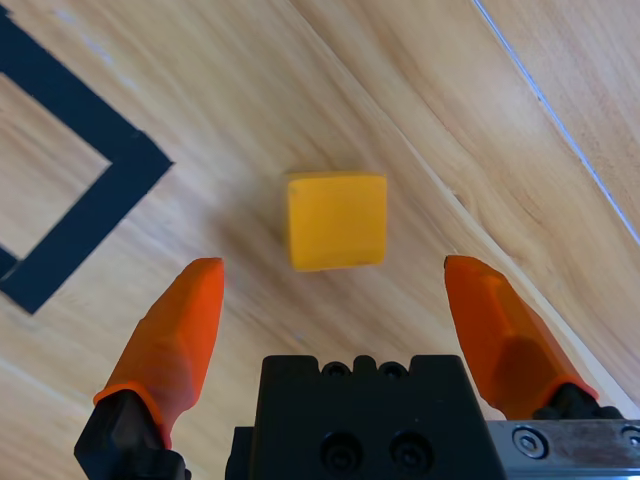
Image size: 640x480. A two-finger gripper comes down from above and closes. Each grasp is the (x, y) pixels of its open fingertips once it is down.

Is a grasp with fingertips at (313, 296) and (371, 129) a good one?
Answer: Yes

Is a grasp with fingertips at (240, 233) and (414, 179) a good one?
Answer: Yes

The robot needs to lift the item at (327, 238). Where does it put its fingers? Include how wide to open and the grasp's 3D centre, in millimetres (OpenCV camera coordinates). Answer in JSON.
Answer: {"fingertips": [[262, 219], [393, 212]], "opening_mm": 65, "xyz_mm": [5, -16, 193]}

